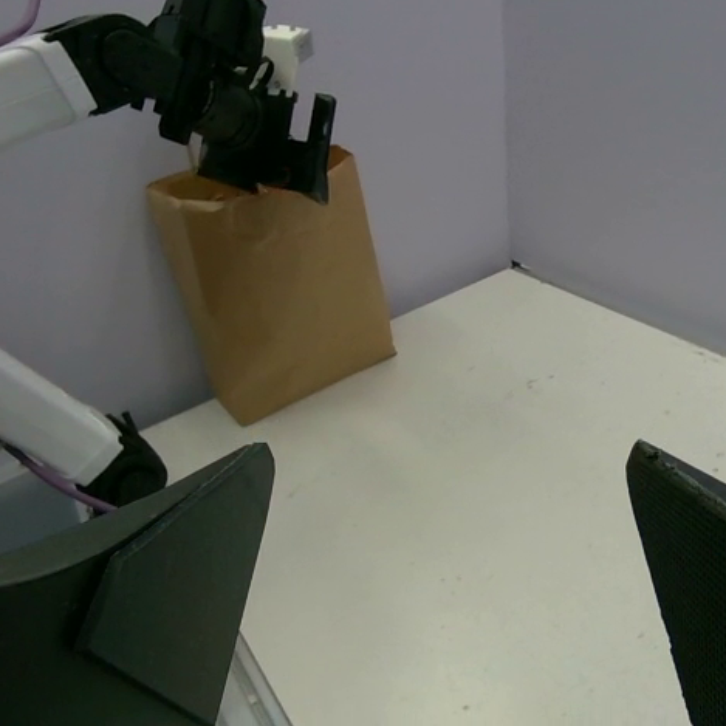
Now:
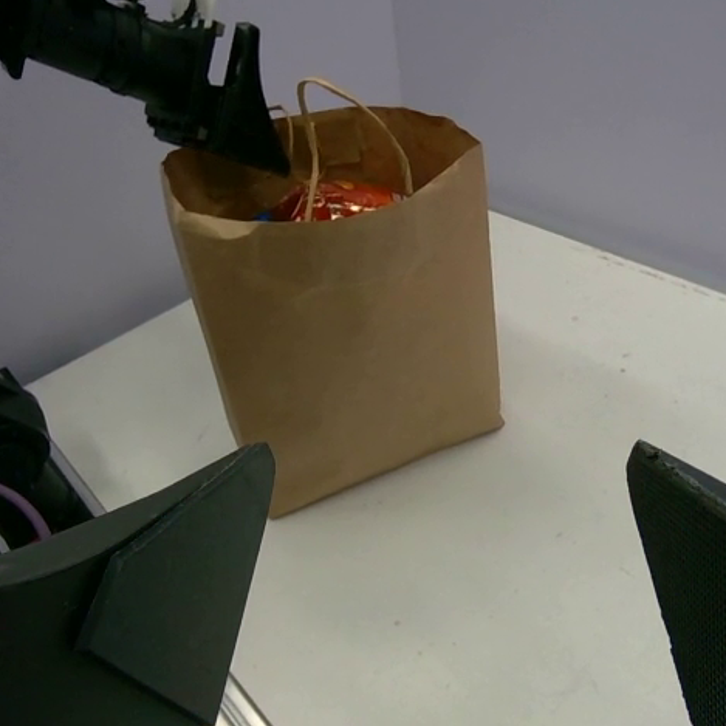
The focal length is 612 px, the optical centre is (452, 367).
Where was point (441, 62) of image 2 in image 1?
[548, 160]
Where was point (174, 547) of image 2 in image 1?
on the gripper
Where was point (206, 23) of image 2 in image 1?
moved
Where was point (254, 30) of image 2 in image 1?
moved
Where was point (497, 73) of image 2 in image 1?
[602, 172]
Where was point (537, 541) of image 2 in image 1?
[618, 639]
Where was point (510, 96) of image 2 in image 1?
[612, 193]
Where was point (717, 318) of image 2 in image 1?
out of view
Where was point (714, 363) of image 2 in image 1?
out of view
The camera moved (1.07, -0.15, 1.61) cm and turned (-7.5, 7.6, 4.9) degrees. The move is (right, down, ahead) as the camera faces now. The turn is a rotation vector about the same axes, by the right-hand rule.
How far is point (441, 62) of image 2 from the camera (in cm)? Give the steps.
Same point in image 1: (548, 160)
Lens distortion: small
Without the rotation = (548, 160) rotated by (7.5, -7.6, -4.9) degrees = (447, 64)
Disparity in x = 447 − 441 = 6 px, too small to triangulate
Depth by eye ≈ 96.9 cm
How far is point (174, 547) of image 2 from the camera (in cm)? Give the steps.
Same point in image 1: it moves with the camera, so can't triangulate
Depth by eye ≈ 9.7 cm
